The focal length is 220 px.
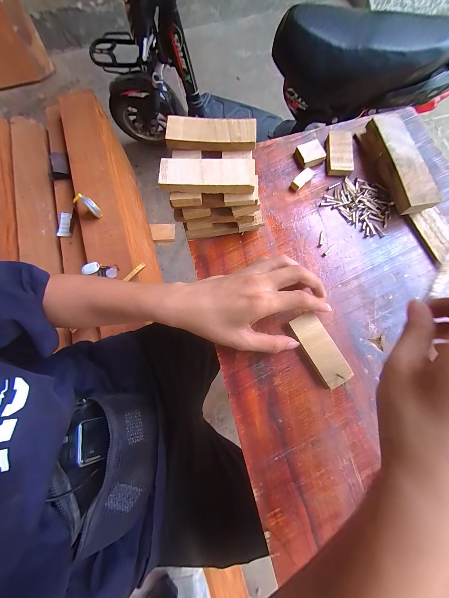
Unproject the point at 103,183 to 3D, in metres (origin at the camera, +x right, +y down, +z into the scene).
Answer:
(-0.455, -0.435, 0.807)

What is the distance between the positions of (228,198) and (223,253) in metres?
0.07

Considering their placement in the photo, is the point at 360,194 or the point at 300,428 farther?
the point at 360,194

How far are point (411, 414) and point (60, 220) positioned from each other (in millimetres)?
1137

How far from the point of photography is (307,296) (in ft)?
0.73

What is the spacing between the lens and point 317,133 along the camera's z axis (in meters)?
0.34

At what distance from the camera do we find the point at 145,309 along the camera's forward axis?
0.24 metres

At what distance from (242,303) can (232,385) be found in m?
0.10

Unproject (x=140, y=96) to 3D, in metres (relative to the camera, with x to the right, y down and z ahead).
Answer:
(-0.447, -1.079, 1.146)

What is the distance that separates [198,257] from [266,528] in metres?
0.31

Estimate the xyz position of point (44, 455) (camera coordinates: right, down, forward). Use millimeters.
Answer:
(-208, 182, 250)

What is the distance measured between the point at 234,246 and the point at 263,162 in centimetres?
14.6

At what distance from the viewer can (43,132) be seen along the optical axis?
1.07 metres

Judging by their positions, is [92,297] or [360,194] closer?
[92,297]

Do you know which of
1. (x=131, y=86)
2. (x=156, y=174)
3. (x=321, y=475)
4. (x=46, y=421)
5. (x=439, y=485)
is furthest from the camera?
(x=156, y=174)

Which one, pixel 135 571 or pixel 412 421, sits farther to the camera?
pixel 135 571

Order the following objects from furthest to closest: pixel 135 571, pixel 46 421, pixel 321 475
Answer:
pixel 135 571 → pixel 46 421 → pixel 321 475

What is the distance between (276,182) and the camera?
31.5 cm

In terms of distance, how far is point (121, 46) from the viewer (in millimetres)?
1019

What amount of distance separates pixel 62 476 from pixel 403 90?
127.4 centimetres

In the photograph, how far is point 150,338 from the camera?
455mm

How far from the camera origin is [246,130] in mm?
239

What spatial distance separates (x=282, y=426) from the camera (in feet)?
0.78
